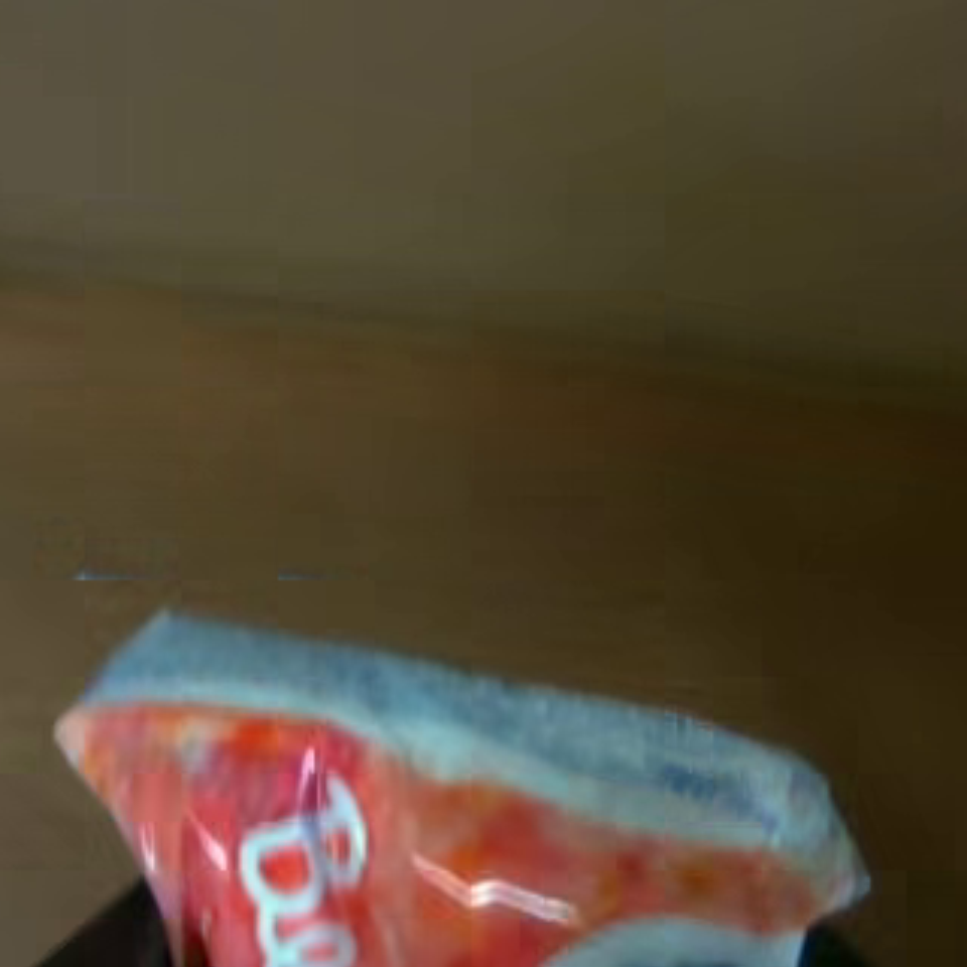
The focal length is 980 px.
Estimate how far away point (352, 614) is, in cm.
36.9
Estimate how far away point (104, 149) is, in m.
0.317
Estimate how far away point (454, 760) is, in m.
0.092
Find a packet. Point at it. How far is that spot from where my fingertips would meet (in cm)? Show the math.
Where the fingertips would meet: pixel (459, 901), depth ≈ 9.5 cm
Packet: pixel (494, 877), depth ≈ 8.2 cm
Forward = object depth − fingertip depth = 8.2 − 9.5 = -1.3 cm
Right of the fingertips ≈ 0.3 cm
Down from the fingertips ≈ -0.7 cm
Distance = √(forward² + right² + down²) = √((-1.3)² + 0.3² + (-0.7)²) = 1.5 cm
